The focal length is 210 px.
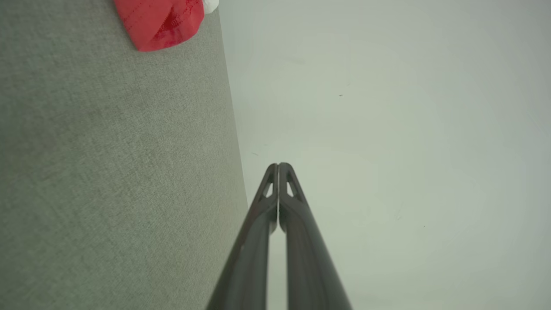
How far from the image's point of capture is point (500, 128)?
49.9 cm

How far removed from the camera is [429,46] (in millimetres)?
466

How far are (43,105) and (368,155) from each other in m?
0.599

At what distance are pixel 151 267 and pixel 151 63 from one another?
190 millimetres

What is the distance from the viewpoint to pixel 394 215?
63.0 centimetres

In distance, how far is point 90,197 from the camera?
0.449 feet

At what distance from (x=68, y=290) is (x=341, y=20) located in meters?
0.598

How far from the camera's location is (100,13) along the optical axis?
0.476ft

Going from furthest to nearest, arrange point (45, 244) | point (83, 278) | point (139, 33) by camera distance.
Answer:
1. point (139, 33)
2. point (83, 278)
3. point (45, 244)

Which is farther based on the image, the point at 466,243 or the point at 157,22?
the point at 466,243

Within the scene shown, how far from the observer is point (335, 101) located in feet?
1.774

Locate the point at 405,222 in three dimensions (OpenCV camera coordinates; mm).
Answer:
(397, 205, 633)

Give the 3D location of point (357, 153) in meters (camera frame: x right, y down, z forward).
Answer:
(0.222, -0.004, 0.578)

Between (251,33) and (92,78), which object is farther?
(251,33)

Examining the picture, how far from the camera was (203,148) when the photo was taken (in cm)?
29.9

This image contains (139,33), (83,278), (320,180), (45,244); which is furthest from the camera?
(320,180)

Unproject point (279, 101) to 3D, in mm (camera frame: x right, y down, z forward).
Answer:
(12, -140, 565)

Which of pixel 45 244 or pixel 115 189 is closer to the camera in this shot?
pixel 45 244

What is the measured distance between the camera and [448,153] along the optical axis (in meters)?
0.542

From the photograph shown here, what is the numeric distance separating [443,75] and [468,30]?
3.83 inches

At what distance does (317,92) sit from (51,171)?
0.515m

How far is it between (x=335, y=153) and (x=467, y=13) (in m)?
0.407

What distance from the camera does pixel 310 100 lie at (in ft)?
1.814
